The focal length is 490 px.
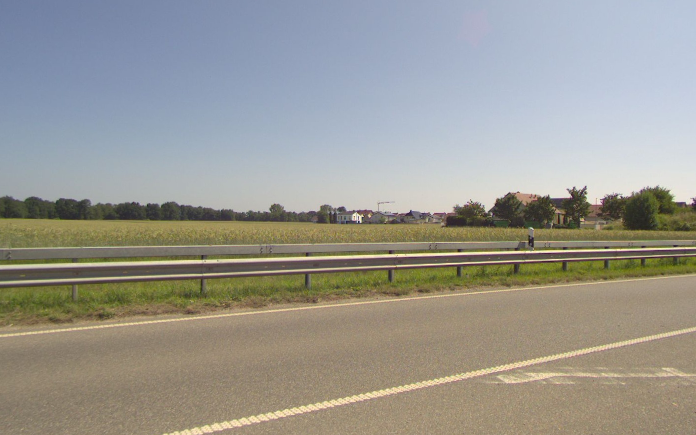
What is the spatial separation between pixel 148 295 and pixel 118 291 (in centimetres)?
68

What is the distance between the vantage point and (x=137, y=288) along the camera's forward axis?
857 centimetres

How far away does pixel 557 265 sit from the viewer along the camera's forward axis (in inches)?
522

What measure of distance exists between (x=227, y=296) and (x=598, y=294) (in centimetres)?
717

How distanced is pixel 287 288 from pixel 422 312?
2.62m

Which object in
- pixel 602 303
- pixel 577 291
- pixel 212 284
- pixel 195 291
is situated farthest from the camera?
pixel 577 291

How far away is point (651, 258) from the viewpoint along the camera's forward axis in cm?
1622

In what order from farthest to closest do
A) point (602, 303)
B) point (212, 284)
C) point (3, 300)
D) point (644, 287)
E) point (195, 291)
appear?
point (644, 287) → point (212, 284) → point (602, 303) → point (195, 291) → point (3, 300)

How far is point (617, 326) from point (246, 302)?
5351mm

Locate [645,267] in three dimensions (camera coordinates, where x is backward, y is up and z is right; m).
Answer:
(-14.32, -1.36, 8.40)

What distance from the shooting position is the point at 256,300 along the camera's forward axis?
7.71 meters

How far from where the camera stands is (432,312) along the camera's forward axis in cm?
744

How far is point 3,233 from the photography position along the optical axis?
14.0 m

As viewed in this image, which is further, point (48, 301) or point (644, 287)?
point (644, 287)

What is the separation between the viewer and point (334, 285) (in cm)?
916

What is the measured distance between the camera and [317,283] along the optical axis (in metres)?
9.24

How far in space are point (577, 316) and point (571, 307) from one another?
0.64 m

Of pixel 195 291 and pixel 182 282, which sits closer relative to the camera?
pixel 195 291

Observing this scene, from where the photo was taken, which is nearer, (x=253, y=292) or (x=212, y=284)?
(x=253, y=292)

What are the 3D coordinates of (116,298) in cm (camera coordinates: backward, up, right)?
(-706, -116, -346)

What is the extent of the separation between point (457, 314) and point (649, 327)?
2.61m

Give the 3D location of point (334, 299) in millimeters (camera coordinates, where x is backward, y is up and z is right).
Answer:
(-8242, -1339, -246)

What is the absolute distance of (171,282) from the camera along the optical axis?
9.44 m
